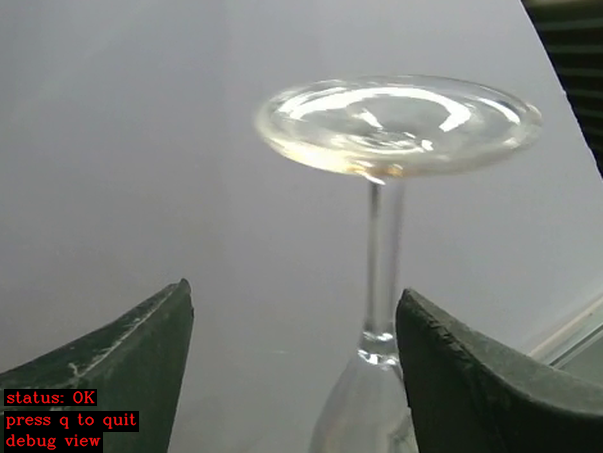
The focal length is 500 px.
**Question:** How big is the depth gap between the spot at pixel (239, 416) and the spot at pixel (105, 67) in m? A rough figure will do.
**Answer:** 0.19

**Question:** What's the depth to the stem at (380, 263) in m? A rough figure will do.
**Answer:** 0.72

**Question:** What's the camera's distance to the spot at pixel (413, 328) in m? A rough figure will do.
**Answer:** 0.12

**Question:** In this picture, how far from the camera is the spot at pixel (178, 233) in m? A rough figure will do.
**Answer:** 0.66

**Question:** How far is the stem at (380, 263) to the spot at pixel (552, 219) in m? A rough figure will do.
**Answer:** 0.27

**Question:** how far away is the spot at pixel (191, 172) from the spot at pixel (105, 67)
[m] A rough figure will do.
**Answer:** 0.16

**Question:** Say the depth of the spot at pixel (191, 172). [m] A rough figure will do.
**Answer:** 0.64

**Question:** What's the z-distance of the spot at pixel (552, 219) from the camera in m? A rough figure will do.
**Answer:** 0.74

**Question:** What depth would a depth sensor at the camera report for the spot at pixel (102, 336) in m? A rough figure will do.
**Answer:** 0.10

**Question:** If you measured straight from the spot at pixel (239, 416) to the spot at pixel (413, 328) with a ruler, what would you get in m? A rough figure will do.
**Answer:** 0.72

